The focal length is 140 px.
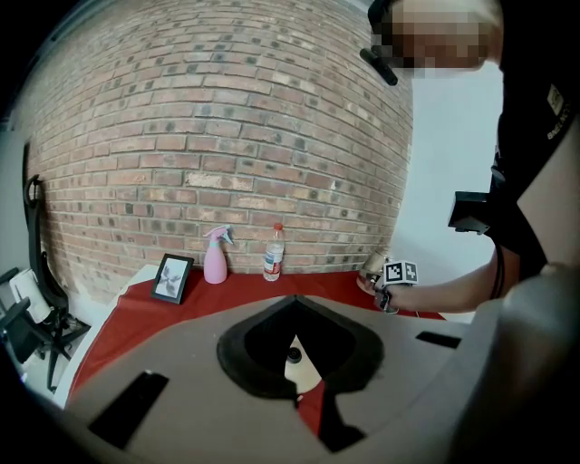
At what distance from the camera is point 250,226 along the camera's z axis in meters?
0.49

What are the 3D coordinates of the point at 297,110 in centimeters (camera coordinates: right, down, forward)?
(2.1, -43.0, 39.6)

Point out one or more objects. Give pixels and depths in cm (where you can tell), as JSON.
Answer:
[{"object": "pink spray bottle", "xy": [217, 256], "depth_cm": 42.6}, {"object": "water bottle", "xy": [275, 252]}]

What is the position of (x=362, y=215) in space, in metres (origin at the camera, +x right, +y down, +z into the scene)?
(0.354, -0.076, 0.636)

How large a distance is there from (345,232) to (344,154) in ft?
1.16

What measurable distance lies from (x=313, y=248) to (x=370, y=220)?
0.35 m

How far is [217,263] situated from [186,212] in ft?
0.69

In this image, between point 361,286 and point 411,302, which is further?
point 361,286

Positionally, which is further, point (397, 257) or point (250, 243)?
point (397, 257)

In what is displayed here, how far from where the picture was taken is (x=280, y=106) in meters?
0.38

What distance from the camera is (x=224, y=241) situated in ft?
1.57

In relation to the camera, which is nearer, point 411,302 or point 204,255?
point 411,302

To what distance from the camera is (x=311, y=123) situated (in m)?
0.43

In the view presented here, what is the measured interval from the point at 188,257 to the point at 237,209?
9.33 inches

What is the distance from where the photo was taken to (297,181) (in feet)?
1.61

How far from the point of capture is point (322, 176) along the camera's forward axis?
0.51 m

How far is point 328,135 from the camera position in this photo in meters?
0.46

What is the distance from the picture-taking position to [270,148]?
42.2cm
